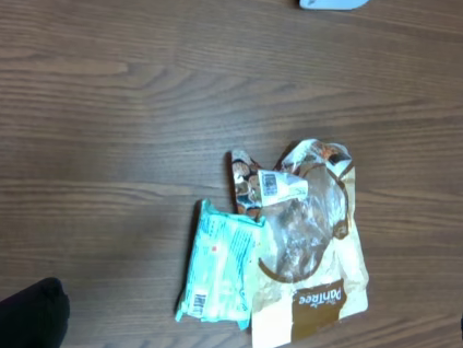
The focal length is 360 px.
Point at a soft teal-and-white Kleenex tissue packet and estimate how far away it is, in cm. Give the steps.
Location: (221, 281)
Edges: (212, 321), (236, 214)
Size in the image = sqrt((236 - 212)**2 + (321 - 214)**2) = 110 px
Real size ~ 11.3 cm
Depth = focal length * real size / size in the image = 360 * 11.3 / 110 = 37.0 cm
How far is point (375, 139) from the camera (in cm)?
44.2
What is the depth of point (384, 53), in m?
0.45
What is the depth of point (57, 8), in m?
0.35
